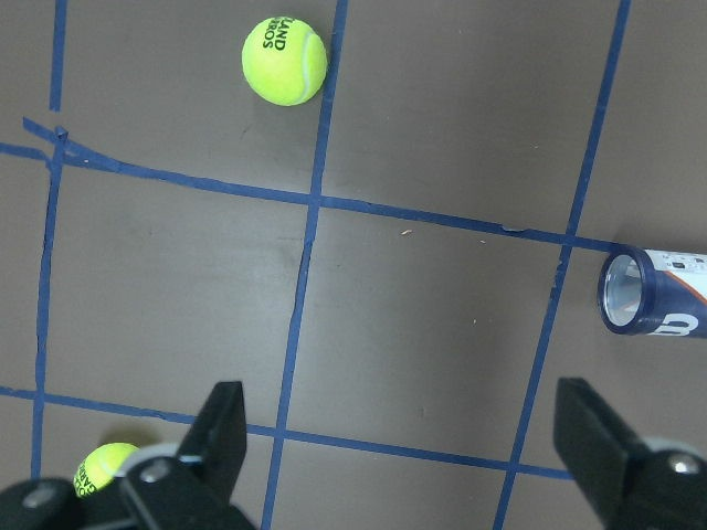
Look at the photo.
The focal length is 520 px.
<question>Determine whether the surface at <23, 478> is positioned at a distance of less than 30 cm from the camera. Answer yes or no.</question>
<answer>no</answer>
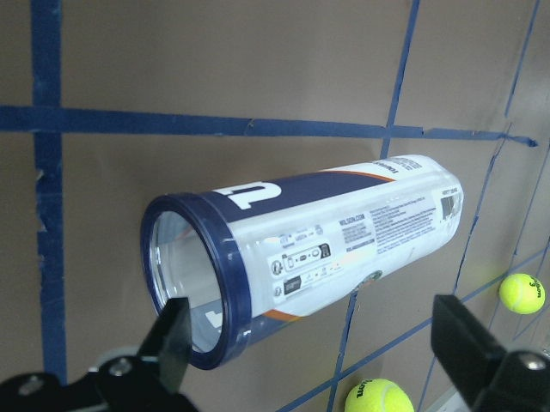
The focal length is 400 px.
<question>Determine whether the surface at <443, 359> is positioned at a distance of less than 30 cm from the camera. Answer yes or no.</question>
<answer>yes</answer>
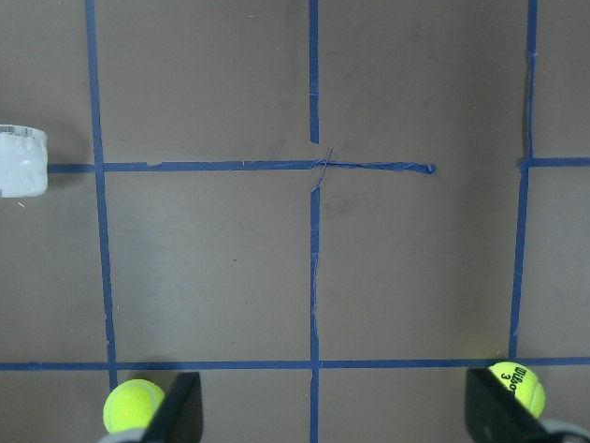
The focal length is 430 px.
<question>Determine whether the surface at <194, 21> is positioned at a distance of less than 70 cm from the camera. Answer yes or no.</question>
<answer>yes</answer>
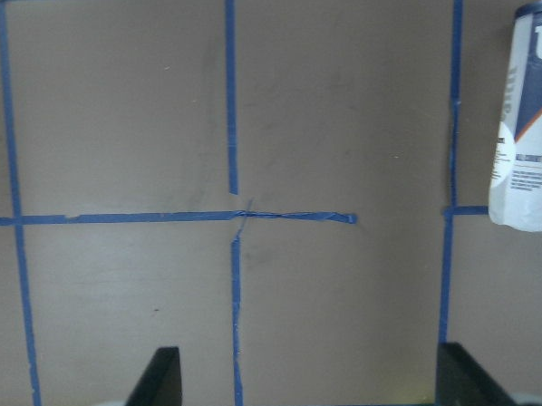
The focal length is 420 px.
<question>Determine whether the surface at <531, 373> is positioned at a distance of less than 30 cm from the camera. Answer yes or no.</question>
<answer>no</answer>
